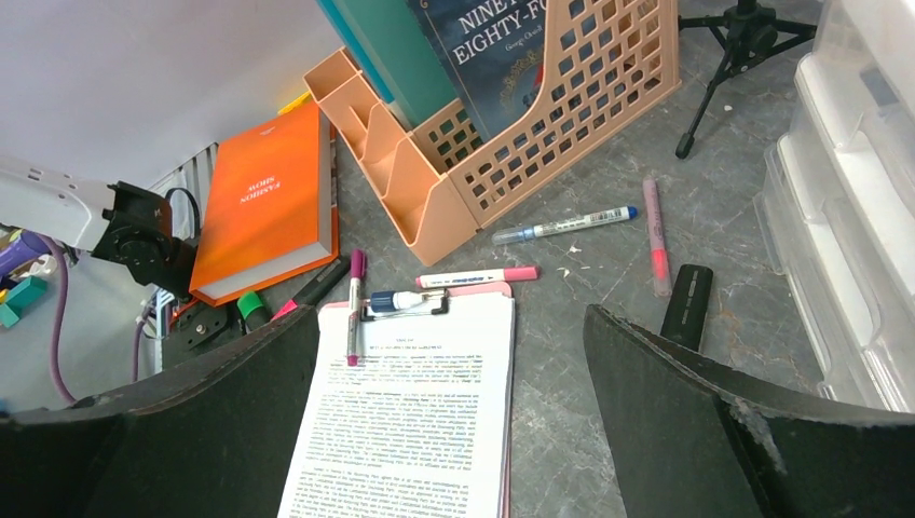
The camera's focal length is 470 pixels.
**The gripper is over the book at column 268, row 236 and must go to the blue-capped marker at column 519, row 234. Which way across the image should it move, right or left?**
right

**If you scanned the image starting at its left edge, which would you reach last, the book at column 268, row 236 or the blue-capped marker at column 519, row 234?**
the blue-capped marker

